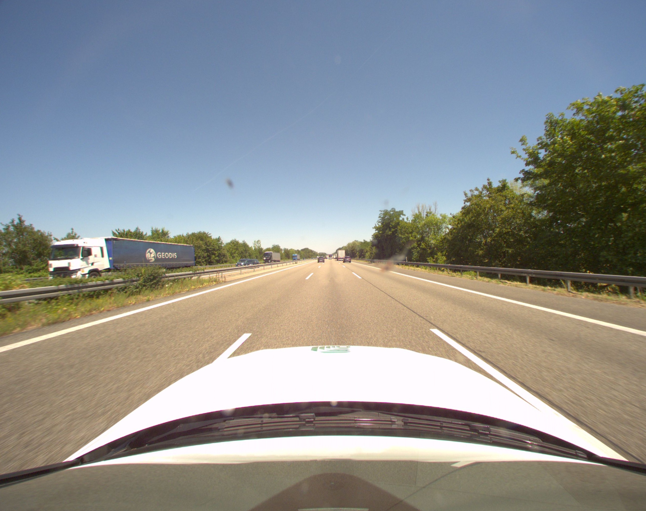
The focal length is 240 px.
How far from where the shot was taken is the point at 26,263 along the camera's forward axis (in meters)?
26.2

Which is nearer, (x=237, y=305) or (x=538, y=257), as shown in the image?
(x=237, y=305)

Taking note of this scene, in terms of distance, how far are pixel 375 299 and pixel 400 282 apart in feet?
18.0

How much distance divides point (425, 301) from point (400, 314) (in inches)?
86.0

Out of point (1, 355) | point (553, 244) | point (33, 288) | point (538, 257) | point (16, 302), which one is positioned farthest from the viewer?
point (538, 257)

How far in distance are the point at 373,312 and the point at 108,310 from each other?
7.81m

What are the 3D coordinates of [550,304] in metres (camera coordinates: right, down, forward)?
(6.70, 1.48, 7.27)

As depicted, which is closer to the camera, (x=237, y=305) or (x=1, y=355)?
(x=1, y=355)

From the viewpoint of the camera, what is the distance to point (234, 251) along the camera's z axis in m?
78.5

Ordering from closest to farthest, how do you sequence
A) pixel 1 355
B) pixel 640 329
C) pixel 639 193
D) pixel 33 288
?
pixel 1 355, pixel 640 329, pixel 33 288, pixel 639 193

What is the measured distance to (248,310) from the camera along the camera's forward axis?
274 inches

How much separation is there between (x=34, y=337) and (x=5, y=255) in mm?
34738

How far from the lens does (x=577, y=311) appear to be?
6291 mm

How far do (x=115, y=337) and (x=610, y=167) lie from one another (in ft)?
63.8

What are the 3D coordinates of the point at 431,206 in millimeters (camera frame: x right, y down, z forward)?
(20631, -9300, 48040)

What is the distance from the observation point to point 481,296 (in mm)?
8655

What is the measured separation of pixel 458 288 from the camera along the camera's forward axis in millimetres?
10880

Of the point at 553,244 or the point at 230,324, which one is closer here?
the point at 230,324

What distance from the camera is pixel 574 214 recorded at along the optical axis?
1314 centimetres

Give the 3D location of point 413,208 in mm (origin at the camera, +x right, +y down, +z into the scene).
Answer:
(17726, -9174, 49778)

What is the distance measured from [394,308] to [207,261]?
195 ft

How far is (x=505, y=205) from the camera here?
20.4 meters

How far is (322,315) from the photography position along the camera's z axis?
6245 mm
